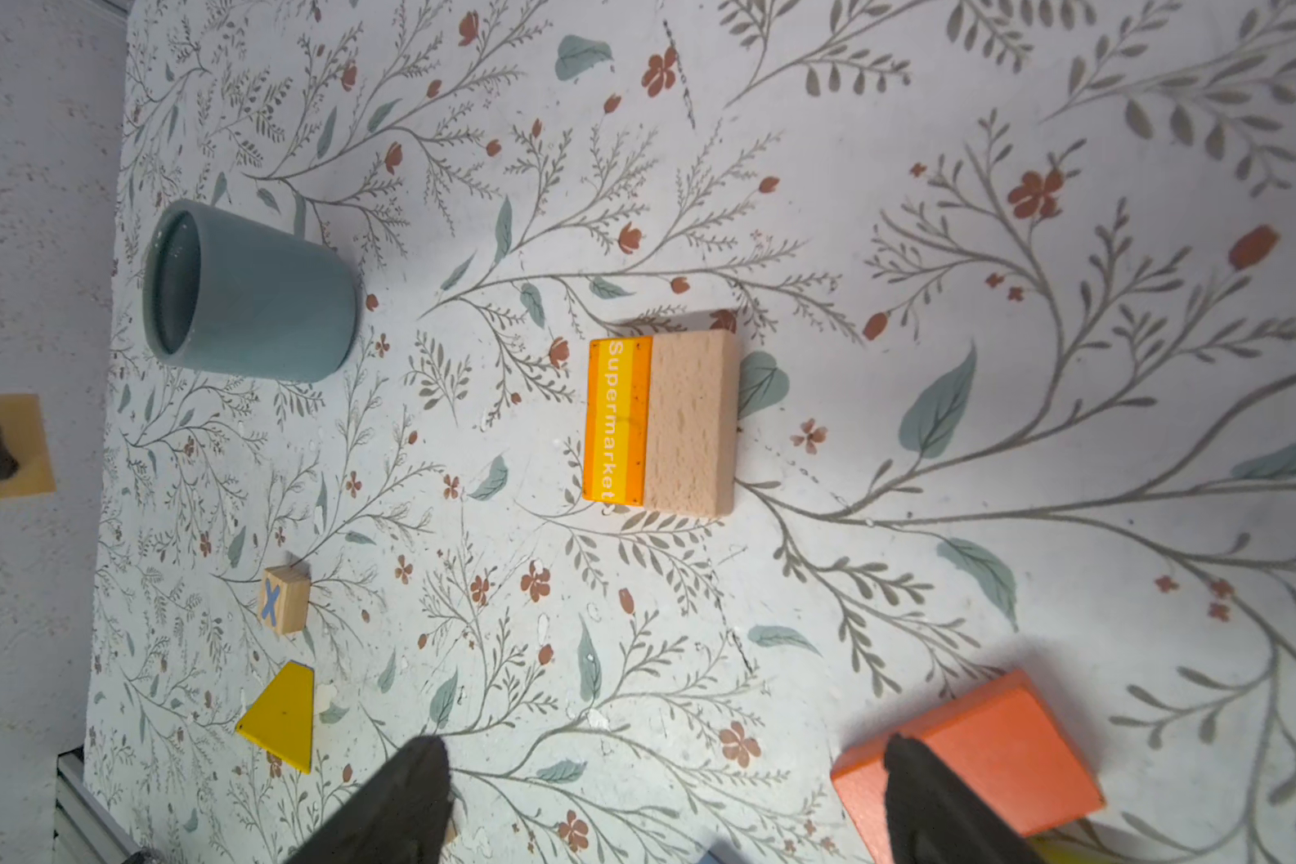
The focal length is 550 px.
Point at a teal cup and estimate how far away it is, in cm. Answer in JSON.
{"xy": [249, 295], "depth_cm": 26.4}
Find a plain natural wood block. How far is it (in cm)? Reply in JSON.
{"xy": [287, 588], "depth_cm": 32.3}
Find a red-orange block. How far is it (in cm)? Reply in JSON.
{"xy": [996, 734], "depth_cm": 14.0}
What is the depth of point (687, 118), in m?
0.209
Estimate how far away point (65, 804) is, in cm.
55.2
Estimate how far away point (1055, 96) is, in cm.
15.0
